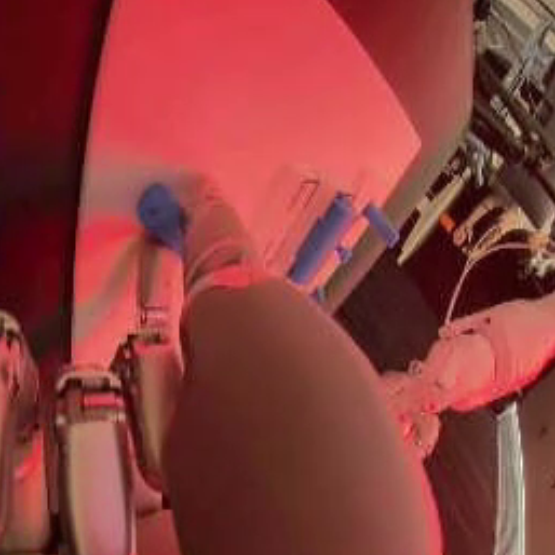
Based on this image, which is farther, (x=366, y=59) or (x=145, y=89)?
(x=366, y=59)

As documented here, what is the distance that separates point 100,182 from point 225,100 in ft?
0.170

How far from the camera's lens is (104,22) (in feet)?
0.185

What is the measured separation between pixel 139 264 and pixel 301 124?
9.9 cm

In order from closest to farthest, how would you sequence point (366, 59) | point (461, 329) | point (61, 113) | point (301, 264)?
point (61, 113), point (366, 59), point (301, 264), point (461, 329)

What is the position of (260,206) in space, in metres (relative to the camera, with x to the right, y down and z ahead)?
(-0.009, -0.033, 0.167)

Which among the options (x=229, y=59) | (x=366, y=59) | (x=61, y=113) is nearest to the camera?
(x=61, y=113)

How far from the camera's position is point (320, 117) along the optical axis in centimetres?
15.8

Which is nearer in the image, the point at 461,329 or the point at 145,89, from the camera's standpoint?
the point at 145,89

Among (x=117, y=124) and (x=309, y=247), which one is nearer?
(x=117, y=124)

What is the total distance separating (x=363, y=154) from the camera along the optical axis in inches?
9.31

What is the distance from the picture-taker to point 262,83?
0.112m

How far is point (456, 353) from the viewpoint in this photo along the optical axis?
39.2 centimetres

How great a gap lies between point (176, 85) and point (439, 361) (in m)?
0.448

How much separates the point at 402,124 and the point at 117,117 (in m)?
0.264

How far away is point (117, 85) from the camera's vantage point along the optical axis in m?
0.068

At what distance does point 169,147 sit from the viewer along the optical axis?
9.7cm

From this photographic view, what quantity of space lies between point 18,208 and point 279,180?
5.16 inches

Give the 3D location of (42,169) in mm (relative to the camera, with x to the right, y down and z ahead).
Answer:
(-65, -28, 64)

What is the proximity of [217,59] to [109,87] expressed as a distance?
0.125 feet

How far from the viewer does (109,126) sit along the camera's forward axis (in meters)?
0.073

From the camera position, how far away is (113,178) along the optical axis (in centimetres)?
8.5

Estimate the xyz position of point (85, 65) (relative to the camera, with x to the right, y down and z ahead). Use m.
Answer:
(-0.047, -0.047, 0.059)
